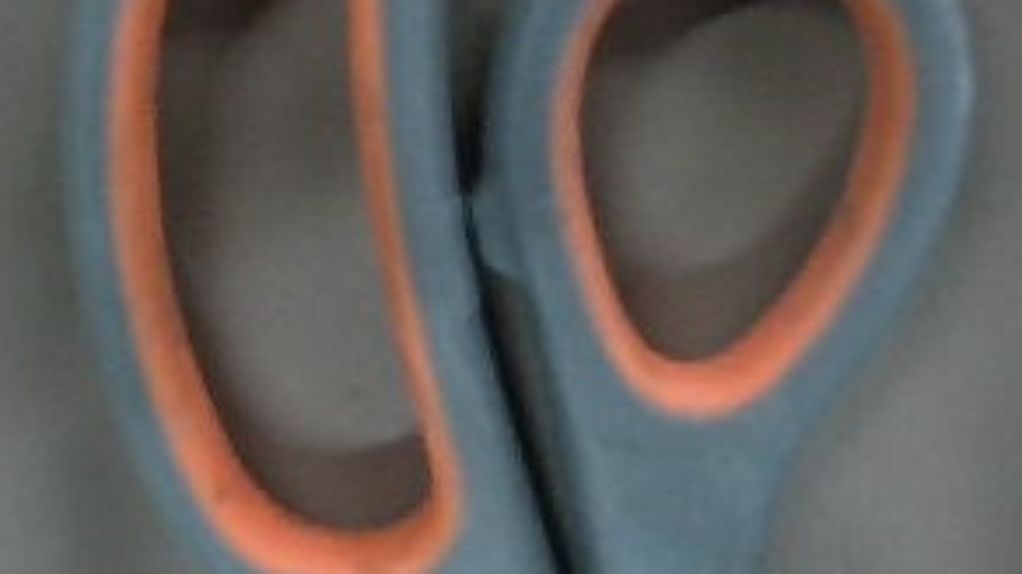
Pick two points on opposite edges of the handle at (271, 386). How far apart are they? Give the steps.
Physical span ~ 3.5 cm
Opposite edges: (119, 419), (485, 341)
Apparent span = sqrt((485 - 119)**2 + (419 - 341)**2) = 374 px
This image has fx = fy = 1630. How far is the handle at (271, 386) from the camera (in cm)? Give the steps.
Depth = focal length * physical span / apparent span = 1630 * 3.5 / 374 = 15.3 cm
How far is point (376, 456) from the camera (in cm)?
15.3
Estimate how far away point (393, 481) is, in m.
0.154
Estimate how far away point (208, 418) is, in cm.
14.9
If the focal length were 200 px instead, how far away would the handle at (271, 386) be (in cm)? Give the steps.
Depth = focal length * physical span / apparent span = 200 * 3.5 / 374 = 1.9 cm
